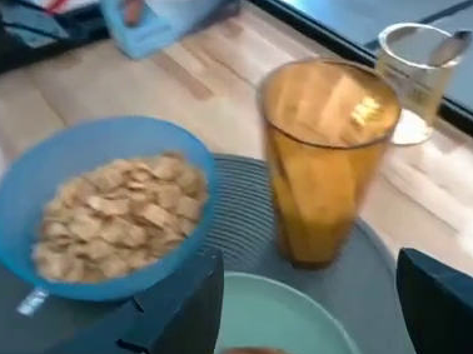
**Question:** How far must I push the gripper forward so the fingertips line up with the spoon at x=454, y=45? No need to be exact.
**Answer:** Around 0.33 m.

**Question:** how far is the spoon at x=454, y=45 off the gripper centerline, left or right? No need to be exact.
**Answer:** 0.15 m to the right.

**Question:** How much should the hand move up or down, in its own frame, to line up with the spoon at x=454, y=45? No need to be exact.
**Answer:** 0.06 m up.

